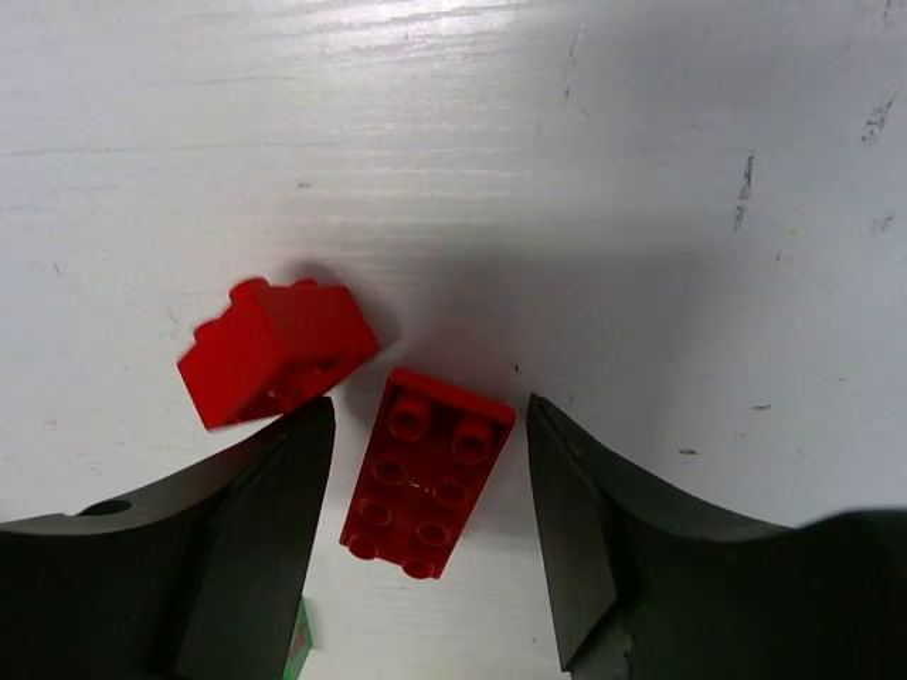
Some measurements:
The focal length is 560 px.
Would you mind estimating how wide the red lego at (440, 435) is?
Roughly 3.0 cm.
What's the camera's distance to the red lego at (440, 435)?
Looks like 13.6 cm.
